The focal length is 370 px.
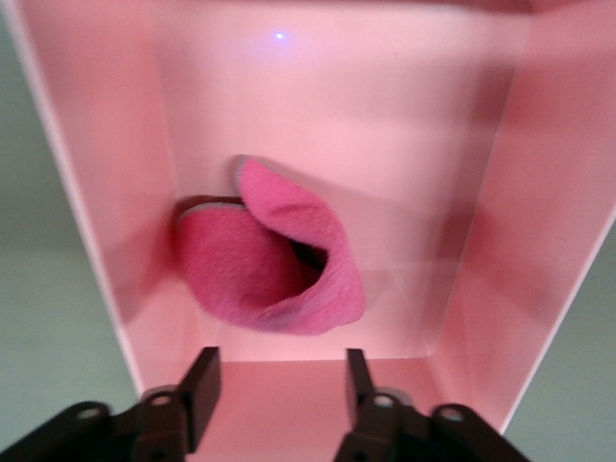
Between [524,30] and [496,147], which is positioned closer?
[524,30]

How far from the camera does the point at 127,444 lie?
103 millimetres

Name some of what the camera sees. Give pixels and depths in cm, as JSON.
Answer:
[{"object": "bin", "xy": [480, 192], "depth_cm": 27.3}, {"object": "cloth", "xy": [274, 253], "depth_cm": 24.6}]

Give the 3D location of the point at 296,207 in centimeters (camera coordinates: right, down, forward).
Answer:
(-0.9, -1.6, 23.8)

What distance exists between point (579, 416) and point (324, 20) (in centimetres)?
50.0

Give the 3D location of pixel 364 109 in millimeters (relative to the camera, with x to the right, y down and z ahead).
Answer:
(35, -79, 238)

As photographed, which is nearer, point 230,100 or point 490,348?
point 230,100

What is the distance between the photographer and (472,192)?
273mm

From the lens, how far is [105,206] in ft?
0.564

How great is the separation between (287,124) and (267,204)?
5.3 centimetres

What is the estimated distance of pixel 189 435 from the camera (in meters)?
0.120

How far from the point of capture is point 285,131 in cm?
24.4

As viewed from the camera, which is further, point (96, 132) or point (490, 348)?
point (490, 348)

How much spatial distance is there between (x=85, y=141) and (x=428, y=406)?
0.326 metres

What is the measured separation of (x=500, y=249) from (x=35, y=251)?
1.109ft

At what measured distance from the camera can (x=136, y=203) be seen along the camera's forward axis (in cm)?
20.2

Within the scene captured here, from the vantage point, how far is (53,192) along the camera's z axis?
0.838 ft

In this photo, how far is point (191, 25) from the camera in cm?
20.8
